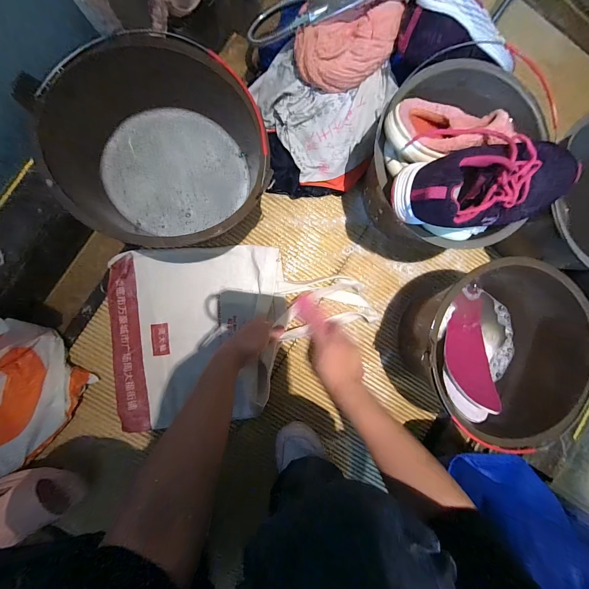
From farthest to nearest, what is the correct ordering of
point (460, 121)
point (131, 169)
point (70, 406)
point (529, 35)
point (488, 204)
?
point (529, 35) > point (70, 406) > point (131, 169) > point (460, 121) > point (488, 204)

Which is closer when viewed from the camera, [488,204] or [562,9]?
[488,204]

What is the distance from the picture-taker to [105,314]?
1.641 feet

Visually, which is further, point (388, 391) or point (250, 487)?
point (388, 391)

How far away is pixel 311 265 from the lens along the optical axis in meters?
0.551

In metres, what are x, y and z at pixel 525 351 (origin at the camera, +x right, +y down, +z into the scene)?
(0.461, 0.114, 0.537)

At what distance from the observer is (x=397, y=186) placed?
34.8 centimetres

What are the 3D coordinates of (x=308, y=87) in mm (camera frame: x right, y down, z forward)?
(25, -361, 469)

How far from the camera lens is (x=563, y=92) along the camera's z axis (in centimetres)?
65.1

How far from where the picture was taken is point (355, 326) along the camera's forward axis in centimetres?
56.1

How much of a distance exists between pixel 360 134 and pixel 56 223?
554mm

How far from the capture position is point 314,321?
21.43 inches

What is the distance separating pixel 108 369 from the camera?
50.5cm

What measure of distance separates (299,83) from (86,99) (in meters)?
0.326

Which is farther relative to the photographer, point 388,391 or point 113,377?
point 388,391

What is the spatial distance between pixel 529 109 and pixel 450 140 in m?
0.198

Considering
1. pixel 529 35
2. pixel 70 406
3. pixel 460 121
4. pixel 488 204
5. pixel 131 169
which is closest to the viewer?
pixel 488 204

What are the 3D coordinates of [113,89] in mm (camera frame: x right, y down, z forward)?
(-267, -303, 397)

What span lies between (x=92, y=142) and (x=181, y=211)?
15.1 cm

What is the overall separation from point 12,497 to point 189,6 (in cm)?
82.9

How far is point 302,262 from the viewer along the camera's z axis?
0.549m

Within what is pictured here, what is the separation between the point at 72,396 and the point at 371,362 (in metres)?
0.566

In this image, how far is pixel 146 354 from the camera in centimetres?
51.3
